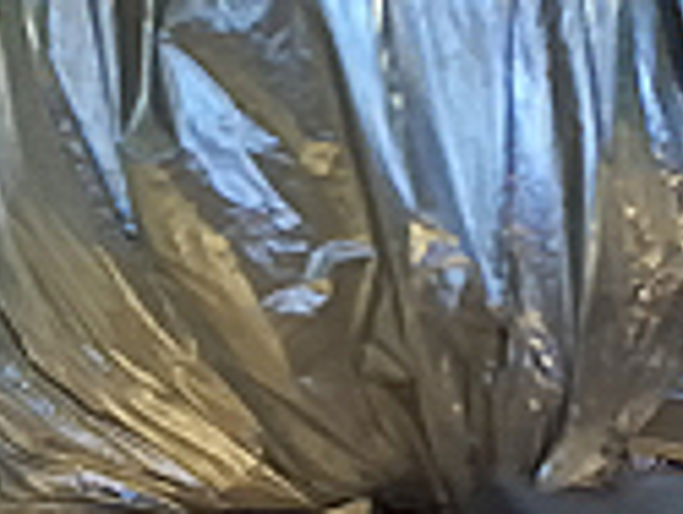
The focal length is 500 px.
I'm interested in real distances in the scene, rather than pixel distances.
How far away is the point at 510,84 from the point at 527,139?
1.5cm

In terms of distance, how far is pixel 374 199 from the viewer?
5.07 inches

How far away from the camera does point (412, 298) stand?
0.129 metres

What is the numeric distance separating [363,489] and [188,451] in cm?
5.3

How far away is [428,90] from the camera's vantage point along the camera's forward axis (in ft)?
0.418

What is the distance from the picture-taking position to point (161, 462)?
149mm

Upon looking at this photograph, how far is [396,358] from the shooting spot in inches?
5.25

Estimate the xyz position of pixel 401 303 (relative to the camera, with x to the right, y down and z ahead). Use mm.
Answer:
(16, 12, 130)

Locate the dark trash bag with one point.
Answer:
(330, 259)

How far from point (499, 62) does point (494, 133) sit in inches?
0.75

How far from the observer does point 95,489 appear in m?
0.153

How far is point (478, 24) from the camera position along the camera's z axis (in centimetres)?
12.9

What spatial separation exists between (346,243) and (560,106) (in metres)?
0.070

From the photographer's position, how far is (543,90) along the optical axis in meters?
0.134

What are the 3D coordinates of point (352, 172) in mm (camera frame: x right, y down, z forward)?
(3, -22, 129)
